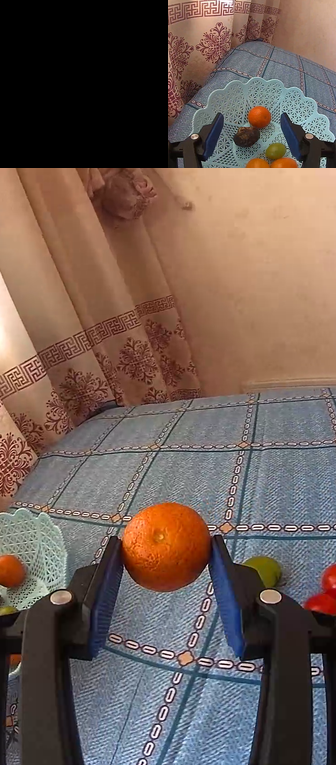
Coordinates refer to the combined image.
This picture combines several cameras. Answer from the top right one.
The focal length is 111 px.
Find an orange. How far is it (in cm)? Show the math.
Location: (259, 116)
Endpoints: (249, 123), (269, 111)
Span in pixels = √((269 - 249)² + (123 - 111)²) = 23 px
Actual span ≈ 3.8 cm
Depth = focal length × actual span / span in pixels = 111 × 3.8 / 23 = 18.3 cm
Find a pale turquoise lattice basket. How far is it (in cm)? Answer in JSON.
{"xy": [306, 109], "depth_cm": 18.9}
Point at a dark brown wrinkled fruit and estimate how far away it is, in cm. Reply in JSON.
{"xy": [246, 136], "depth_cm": 14.6}
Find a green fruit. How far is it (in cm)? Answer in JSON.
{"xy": [276, 151], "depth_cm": 13.6}
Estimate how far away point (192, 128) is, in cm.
11.6
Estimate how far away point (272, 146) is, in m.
0.14
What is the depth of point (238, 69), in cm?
28.8
